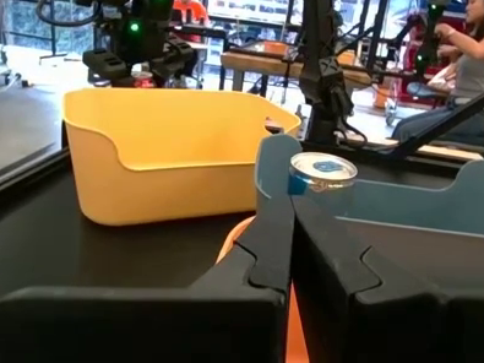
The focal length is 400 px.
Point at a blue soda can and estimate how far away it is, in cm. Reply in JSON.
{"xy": [321, 174], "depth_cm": 30.0}
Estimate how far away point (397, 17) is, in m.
3.57
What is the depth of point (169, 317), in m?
0.04
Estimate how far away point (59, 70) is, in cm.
429.2
